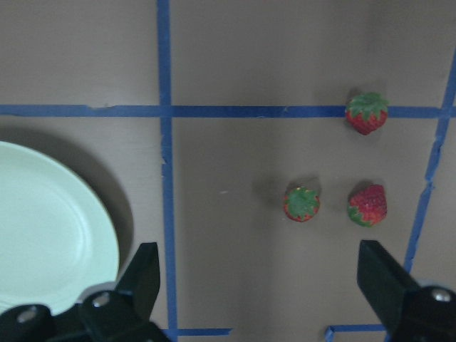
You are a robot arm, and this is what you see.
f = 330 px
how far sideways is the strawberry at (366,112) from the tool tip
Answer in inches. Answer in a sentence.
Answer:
I need to move sideways to line up with the strawberry at (366,112), and the move is 3.4 inches to the right.
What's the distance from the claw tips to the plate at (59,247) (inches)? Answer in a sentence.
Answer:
Measured at the fingertips, my distance to the plate is 9.0 inches.
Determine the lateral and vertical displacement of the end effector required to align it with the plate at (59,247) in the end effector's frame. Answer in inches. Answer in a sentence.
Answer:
The alignment correction needed for the plate at (59,247) in gripper coordinates is 6.9 inches to the left and 2.4 inches down.
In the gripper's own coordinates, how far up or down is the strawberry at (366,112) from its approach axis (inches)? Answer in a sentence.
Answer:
Aligning the fingers with the strawberry at (366,112), as seen in the wrist camera, takes a vertical move of 2.4 inches up.
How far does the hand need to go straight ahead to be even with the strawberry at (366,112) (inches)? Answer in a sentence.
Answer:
The forward offset of the strawberry at (366,112) from the gripper's fingertips along the approach axis is 4.4 inches.
